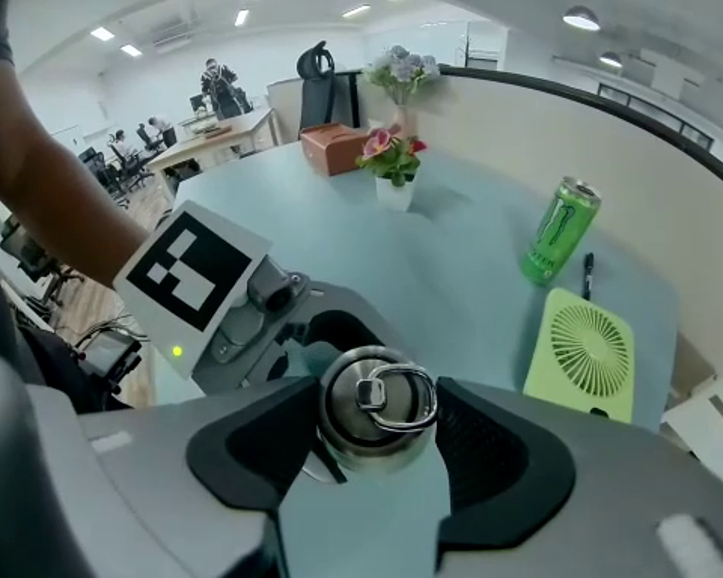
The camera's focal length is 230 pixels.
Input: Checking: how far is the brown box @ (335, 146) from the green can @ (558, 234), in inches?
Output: 20
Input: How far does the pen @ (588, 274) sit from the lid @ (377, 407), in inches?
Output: 16
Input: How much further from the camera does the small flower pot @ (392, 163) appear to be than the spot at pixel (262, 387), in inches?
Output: 10
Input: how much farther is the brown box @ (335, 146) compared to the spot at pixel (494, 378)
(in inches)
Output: 11
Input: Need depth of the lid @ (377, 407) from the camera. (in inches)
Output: 4
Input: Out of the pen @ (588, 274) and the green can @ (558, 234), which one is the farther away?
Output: pen
